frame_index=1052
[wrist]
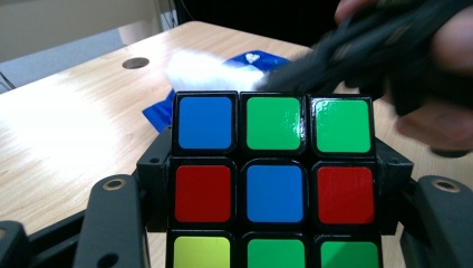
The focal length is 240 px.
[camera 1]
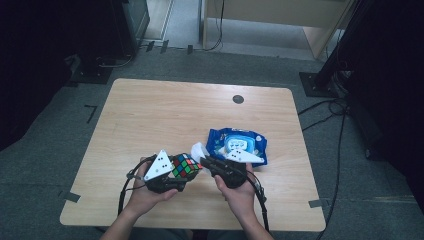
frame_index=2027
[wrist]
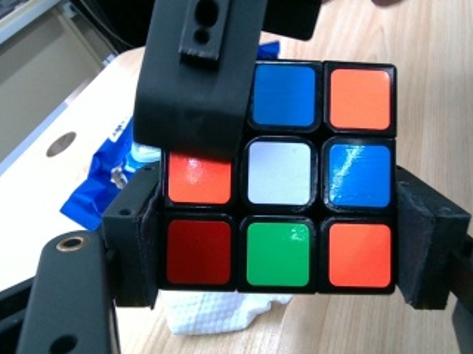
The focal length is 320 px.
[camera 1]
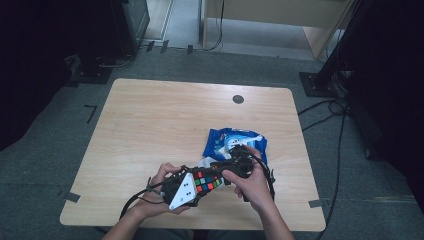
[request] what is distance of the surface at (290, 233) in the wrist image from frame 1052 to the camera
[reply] 2.8 inches
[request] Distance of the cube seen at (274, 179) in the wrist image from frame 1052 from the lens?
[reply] 2.9 inches
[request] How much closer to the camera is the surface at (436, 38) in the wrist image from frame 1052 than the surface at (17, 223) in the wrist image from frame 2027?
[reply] 9.3 inches
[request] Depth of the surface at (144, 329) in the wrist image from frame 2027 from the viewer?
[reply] 7.8 inches
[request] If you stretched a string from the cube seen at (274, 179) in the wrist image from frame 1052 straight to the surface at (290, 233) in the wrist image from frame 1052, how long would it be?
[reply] 0.7 inches
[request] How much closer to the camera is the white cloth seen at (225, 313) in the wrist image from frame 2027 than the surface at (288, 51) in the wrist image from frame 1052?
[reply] 11.9 inches
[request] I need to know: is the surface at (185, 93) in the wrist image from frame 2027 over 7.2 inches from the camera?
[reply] No
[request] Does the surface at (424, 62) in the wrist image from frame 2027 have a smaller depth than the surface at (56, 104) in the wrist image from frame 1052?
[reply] Yes
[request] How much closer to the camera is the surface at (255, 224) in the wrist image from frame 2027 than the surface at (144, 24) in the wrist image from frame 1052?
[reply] 68.4 inches
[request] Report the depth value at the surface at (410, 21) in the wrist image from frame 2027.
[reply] 11.9 inches
